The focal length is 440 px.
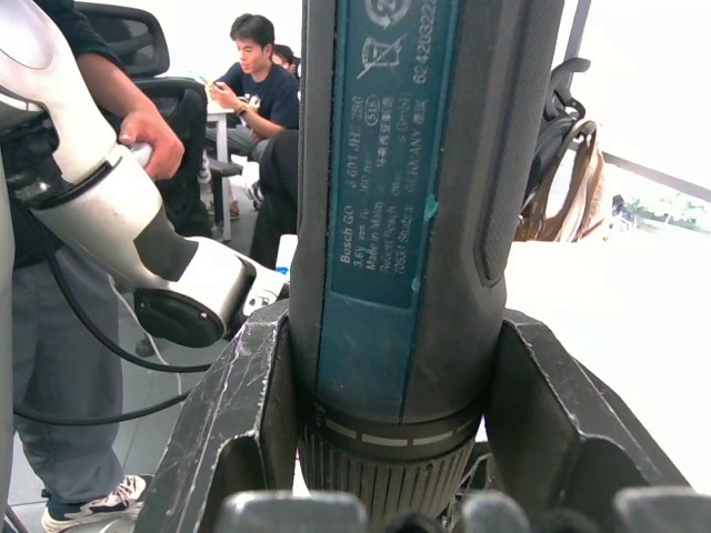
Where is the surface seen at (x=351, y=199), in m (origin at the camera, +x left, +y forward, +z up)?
(0.000, 0.061, 0.009)

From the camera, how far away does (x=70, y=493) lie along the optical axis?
0.858 metres

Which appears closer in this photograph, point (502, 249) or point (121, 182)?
point (502, 249)

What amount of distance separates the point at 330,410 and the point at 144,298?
0.814 ft

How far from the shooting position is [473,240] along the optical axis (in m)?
0.061

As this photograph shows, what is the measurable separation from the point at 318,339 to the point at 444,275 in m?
0.023

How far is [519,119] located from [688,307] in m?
0.606

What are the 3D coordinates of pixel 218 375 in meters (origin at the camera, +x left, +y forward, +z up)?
(0.020, 0.065, -0.017)

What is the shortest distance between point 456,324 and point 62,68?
252 mm

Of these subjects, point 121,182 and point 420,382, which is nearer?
point 420,382

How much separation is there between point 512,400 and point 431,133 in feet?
0.151

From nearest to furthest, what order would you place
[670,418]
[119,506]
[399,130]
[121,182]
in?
[399,130] → [121,182] → [670,418] → [119,506]

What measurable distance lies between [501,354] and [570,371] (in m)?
0.015

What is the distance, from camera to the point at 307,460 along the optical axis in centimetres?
8.8

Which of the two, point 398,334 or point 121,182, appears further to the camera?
point 121,182

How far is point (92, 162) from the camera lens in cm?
24.2

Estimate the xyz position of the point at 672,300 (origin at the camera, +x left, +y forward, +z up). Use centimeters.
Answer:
(-39.9, 53.3, -4.6)

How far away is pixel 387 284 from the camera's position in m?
0.063

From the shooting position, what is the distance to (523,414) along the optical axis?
69mm

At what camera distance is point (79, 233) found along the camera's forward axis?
0.253 m

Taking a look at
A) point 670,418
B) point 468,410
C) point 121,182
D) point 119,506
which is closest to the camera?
point 468,410

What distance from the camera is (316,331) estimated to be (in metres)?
0.070

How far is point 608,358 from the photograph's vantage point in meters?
0.418
